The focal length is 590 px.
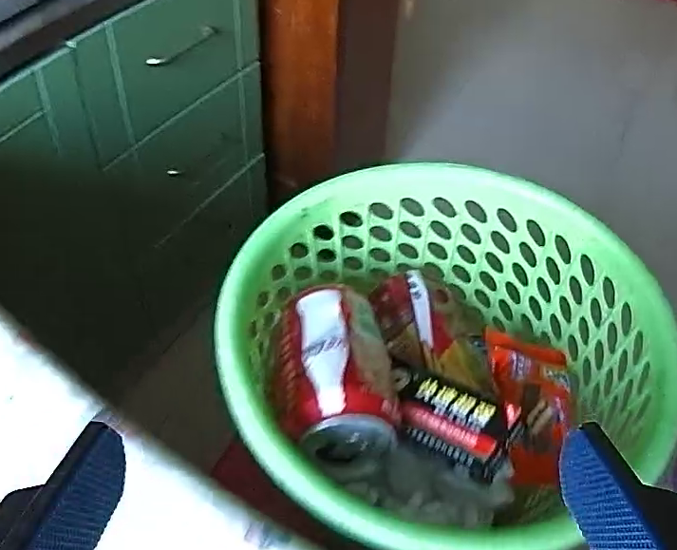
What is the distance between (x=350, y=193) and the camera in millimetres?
393

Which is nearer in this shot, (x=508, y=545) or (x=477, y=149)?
(x=508, y=545)

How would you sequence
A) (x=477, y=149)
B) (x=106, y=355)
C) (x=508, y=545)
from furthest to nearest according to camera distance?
(x=477, y=149), (x=106, y=355), (x=508, y=545)

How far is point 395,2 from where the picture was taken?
114.6 cm

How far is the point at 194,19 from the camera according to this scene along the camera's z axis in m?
0.827

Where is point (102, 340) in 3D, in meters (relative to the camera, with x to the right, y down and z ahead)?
(-0.411, 0.114, 0.959)

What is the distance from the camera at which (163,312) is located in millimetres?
1095

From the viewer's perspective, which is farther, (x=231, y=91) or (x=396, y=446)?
(x=231, y=91)

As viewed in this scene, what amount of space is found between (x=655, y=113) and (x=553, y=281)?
205.9 cm

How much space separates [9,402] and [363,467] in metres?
0.190

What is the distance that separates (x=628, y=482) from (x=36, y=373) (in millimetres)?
268

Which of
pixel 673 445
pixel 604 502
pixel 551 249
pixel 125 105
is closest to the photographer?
pixel 604 502

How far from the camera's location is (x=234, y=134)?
105.7cm

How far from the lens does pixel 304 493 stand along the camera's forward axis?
24.9 cm

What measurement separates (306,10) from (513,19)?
1950mm

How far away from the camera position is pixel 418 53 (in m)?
2.201

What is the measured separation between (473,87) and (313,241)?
6.081ft

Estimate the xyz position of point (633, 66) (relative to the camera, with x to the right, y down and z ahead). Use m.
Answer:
(1.350, -0.953, 2.319)

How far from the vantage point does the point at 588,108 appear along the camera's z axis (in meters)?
1.999

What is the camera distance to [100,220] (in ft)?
2.751

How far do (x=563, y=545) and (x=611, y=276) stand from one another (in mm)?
197

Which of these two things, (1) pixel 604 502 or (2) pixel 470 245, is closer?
(1) pixel 604 502

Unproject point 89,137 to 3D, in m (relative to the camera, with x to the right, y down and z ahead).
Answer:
(-0.345, -0.190, 0.747)
